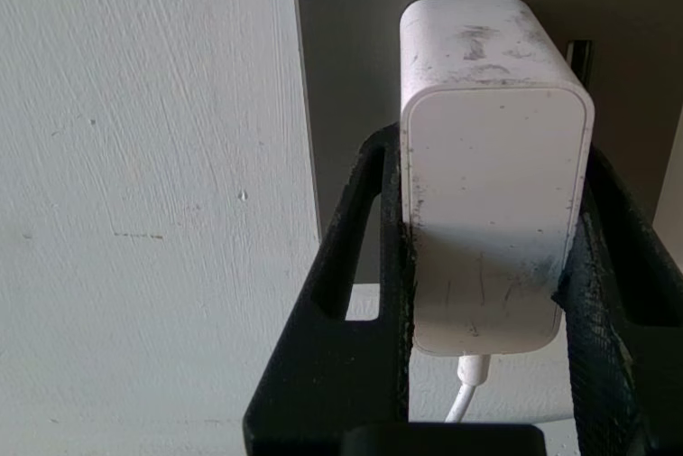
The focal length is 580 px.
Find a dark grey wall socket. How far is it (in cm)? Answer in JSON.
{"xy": [355, 19], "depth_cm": 12.5}
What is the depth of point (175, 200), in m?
0.154
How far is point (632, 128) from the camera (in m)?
0.141
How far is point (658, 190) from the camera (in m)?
0.151
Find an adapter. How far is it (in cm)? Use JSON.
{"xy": [495, 199], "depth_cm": 9.8}
